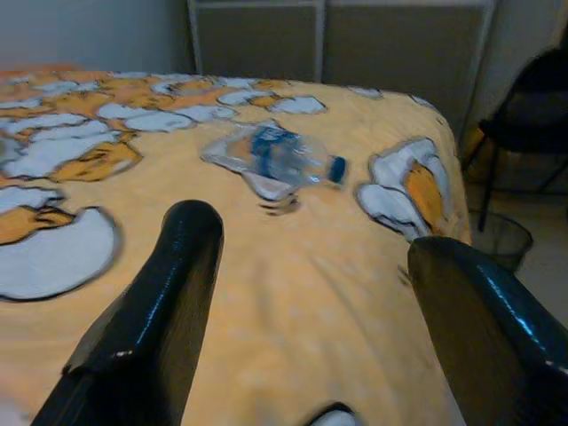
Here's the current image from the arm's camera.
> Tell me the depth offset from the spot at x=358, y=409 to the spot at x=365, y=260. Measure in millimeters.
108
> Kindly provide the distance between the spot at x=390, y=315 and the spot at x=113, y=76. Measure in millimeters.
1029
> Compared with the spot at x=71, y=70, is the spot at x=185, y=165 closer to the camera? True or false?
True
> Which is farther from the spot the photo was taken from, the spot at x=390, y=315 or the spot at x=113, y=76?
spot at x=113, y=76
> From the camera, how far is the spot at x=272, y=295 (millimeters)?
270
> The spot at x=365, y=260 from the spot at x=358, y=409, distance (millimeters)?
136
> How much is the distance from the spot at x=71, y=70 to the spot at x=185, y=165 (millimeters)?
929
